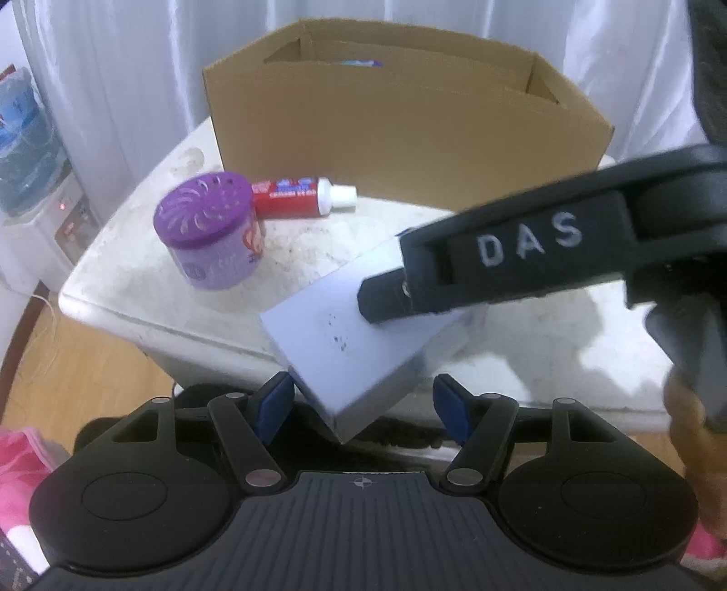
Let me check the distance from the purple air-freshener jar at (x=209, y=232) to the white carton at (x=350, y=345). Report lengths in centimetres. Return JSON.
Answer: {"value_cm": 10.5}
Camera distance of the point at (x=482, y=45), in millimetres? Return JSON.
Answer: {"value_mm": 264}
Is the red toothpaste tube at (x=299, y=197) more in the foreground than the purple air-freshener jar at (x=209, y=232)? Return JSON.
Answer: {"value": false}
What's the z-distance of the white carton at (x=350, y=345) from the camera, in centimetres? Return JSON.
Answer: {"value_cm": 12.6}
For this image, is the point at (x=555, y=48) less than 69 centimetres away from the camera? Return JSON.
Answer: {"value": true}
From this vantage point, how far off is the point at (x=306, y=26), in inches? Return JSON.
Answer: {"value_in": 10.7}
